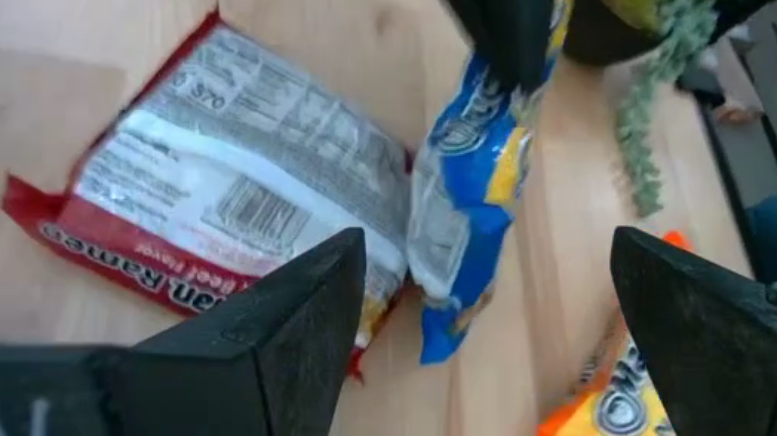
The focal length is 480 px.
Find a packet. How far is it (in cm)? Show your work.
Position in the image: (239, 166)
Endpoints: (162, 303), (312, 80)
Apparent span = √((312 − 162)² + (303 − 80)²) = 269 px
Real span ≈ 10.2 cm
Distance = focal length × real span ÷ apparent span = 480 × 10.2 ÷ 269 = 18.2 cm
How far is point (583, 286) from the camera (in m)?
0.258
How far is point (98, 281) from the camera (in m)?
0.170
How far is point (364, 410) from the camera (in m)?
0.188
